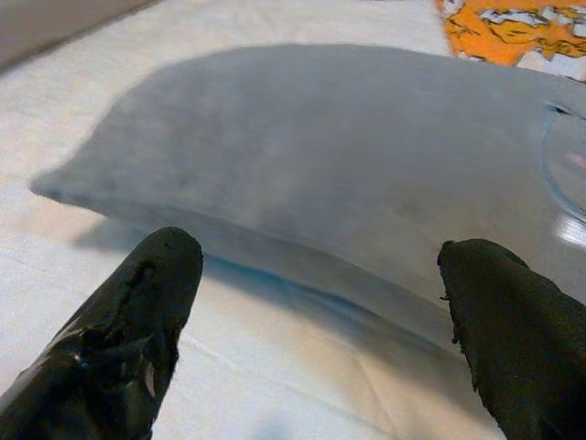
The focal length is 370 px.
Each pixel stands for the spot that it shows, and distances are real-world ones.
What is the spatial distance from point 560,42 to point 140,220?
2.529ft

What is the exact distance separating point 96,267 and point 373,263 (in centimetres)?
22.8

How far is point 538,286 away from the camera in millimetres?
73

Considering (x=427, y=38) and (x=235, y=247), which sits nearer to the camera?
(x=235, y=247)

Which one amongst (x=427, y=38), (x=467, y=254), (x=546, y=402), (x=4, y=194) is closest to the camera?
(x=546, y=402)

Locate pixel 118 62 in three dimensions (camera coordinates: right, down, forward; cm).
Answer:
(-28.8, -25.0, 60.1)

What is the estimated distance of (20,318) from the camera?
0.873 feet

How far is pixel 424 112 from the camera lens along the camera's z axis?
0.202 m

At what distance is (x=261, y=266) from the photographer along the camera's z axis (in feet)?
0.782

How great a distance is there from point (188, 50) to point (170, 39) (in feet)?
0.212

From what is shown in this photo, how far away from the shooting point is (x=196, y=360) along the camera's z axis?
0.804 feet

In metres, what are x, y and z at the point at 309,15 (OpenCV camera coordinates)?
(0.030, -0.431, 0.795)

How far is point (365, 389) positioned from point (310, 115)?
17.2 cm

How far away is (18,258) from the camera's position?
302mm

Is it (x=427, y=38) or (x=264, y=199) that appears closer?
(x=264, y=199)

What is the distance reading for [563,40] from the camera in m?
0.670

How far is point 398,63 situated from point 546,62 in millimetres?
512

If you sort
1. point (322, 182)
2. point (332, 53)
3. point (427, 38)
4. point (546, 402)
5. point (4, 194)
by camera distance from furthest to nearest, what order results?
point (427, 38), point (4, 194), point (332, 53), point (322, 182), point (546, 402)

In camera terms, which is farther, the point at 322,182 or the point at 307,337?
the point at 307,337

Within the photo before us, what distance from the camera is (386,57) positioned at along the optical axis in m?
0.248

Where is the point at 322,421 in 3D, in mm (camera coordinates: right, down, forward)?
(16, 122, 223)

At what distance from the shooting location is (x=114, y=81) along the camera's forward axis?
0.549m
